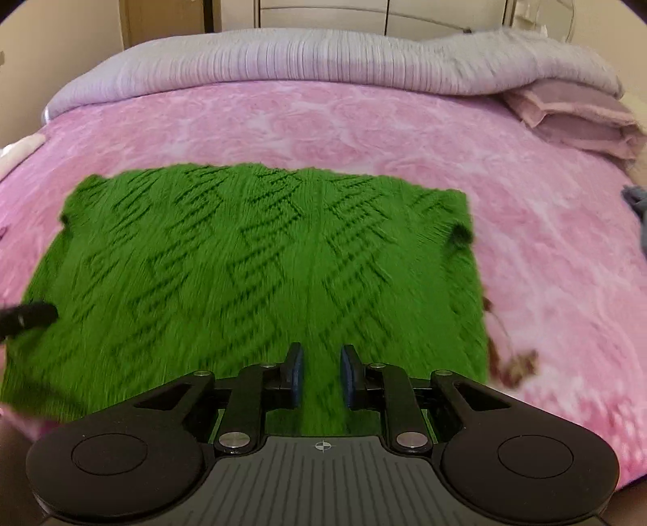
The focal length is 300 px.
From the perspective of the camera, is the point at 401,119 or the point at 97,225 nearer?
the point at 97,225

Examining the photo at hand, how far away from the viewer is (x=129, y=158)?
1.228 ft

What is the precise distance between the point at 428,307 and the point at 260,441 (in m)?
0.148

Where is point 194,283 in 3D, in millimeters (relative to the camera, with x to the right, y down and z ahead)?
(-82, 1, 180)

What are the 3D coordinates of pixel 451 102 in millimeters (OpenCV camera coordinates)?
(305, -429, 590)

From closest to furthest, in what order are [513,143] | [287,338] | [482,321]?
[287,338] → [482,321] → [513,143]

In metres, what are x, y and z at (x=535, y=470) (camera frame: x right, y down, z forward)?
(0.042, 0.037, 0.040)

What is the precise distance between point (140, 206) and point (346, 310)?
20.1cm

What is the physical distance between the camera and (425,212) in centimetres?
24.4

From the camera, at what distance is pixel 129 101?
0.609 metres

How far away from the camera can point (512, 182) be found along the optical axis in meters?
0.365

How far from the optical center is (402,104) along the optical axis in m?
0.541

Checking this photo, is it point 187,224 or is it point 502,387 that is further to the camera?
point 187,224

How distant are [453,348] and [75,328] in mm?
243

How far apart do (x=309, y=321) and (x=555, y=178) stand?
1.728 ft

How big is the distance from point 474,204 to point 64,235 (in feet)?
1.433

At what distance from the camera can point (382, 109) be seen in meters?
0.514

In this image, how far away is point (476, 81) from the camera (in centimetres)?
55.4

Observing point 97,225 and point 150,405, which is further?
point 97,225

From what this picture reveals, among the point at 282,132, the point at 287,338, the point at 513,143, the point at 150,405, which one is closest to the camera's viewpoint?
the point at 150,405

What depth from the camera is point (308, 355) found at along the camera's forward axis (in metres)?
0.155

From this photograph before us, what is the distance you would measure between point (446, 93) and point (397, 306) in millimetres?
689

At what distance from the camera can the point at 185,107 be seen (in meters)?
0.516
